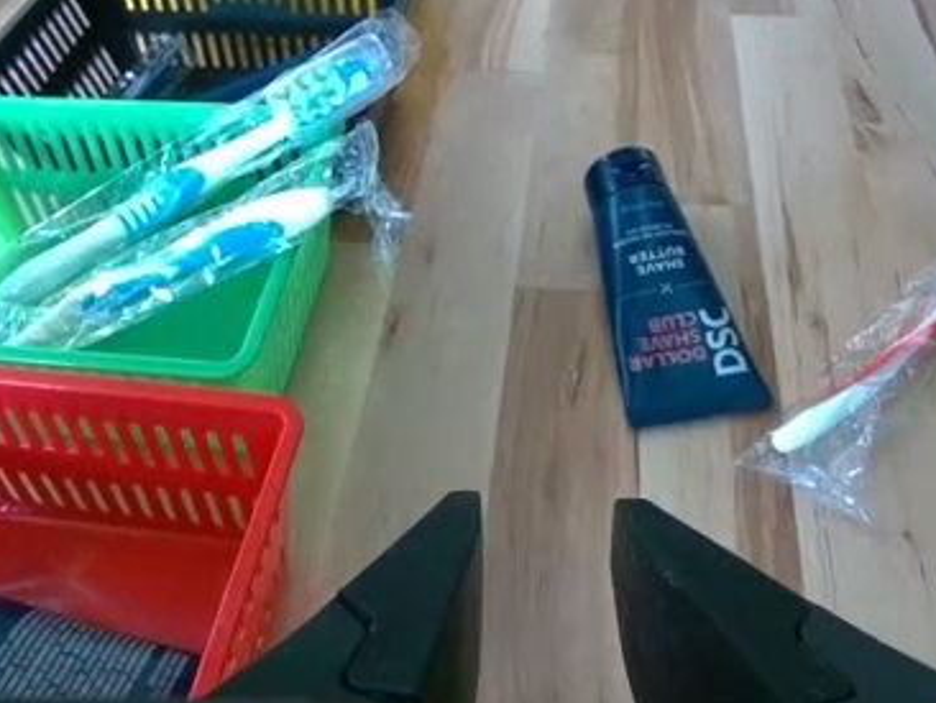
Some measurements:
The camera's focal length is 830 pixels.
The dark tube near (686, 371) is roughly 3.7 cm across.
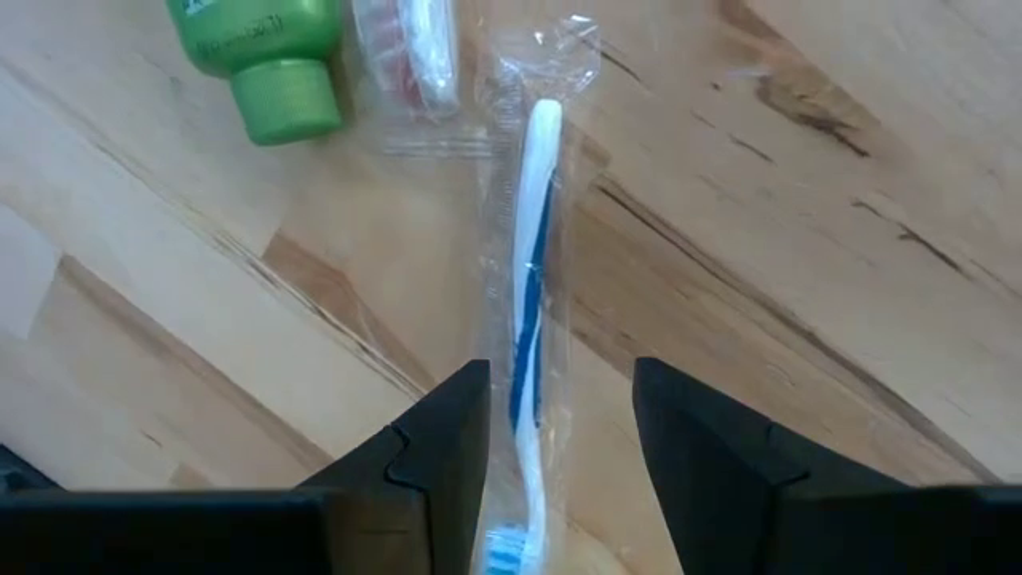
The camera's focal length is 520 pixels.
The green cap is roughly 2.1 cm across.
